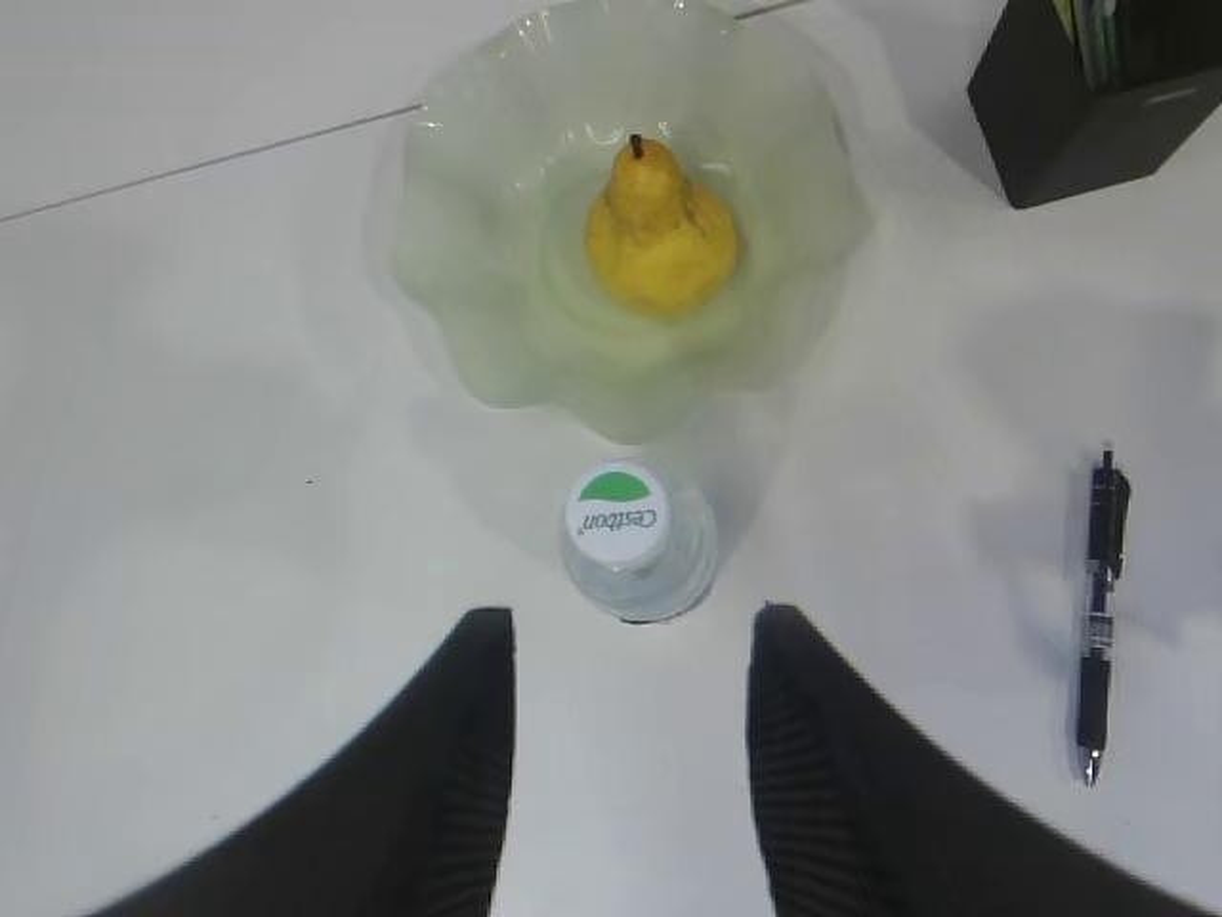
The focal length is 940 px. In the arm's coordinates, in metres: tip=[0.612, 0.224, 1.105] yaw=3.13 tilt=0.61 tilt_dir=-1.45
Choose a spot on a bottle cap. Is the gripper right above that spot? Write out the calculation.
Bottle cap: at (621, 518)
Spot straight below the gripper: (678, 659)
Error right in the image ~ -0.013 m
Error up in the image ~ 0.041 m
Image right, in the arm's axes = (cos(yaw), sin(yaw)) = (cos(3.13), sin(3.13)) = (-1.000, 0.012)
Image up, in the arm's axes = (-sin(yaw), cos(yaw)) = (-0.012, -1.000)
Move = error right * image right + error up * image up = -0.013 * (-1.000, 0.012) + 0.041 * (-0.012, -1.000) = (0.013, -0.041) m
Goal = tip + move = (0.612, 0.224) + (0.013, -0.041) = (0.625, 0.183) m
Length of the move = sqrt(0.013**2 + (-0.041)**2) = 0.043 m
Lined up (within 0.02 m)? 0.043 >= 0.02, so no
